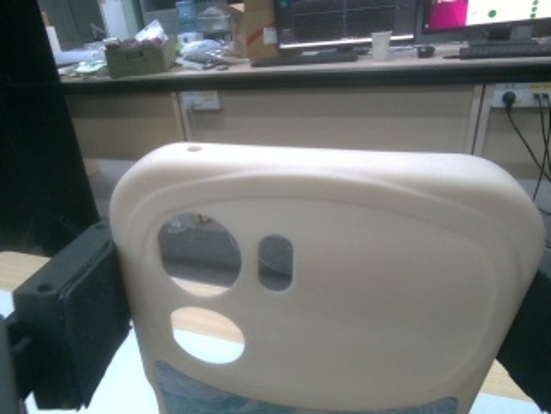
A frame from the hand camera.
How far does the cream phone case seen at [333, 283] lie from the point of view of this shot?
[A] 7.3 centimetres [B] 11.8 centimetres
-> A
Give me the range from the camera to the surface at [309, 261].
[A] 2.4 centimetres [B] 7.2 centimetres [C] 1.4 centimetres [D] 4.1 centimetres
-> B
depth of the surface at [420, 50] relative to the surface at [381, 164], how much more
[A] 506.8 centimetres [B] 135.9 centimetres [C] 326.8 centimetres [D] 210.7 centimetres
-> B
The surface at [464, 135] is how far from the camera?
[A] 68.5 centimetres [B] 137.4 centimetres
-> B
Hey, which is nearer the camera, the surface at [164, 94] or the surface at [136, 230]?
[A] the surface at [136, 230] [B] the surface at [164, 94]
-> A
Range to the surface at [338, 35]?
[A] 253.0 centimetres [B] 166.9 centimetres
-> B
